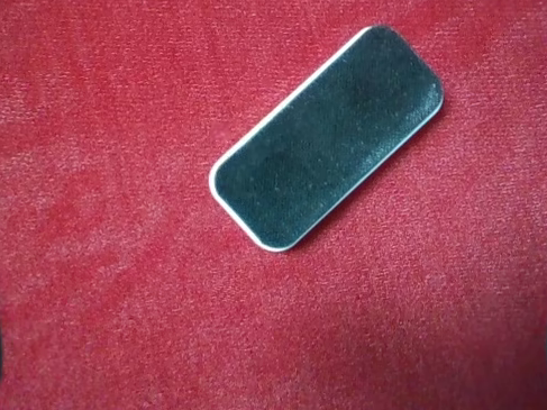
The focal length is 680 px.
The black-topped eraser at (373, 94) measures 5.6 centimetres across.
